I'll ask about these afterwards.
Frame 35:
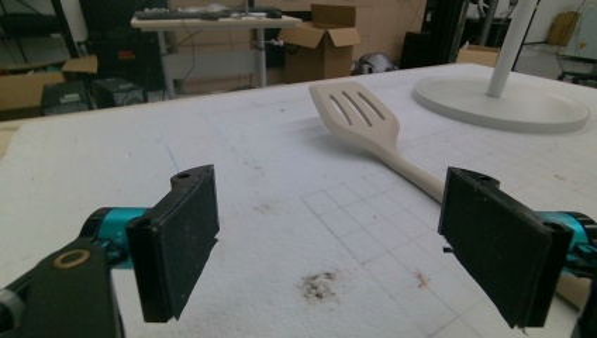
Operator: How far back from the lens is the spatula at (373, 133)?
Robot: Maybe 28.2 cm.
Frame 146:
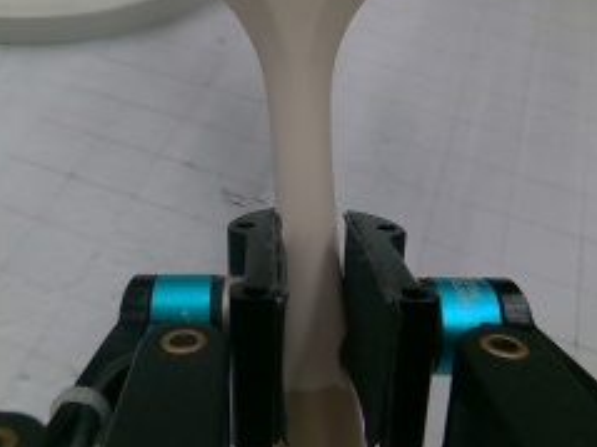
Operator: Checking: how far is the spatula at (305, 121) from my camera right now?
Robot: Maybe 11.7 cm.
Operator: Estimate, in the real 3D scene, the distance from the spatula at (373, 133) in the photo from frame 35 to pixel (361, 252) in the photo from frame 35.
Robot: I get 13.5 cm.
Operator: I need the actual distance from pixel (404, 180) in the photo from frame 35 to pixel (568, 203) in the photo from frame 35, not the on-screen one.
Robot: Straight line: 11.8 cm.
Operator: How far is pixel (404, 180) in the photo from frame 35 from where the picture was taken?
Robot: Depth: 24.8 cm.
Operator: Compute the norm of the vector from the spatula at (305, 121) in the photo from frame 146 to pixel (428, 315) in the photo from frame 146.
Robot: ~5.7 cm
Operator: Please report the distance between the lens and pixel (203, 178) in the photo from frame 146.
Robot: About 18.5 cm from the camera.
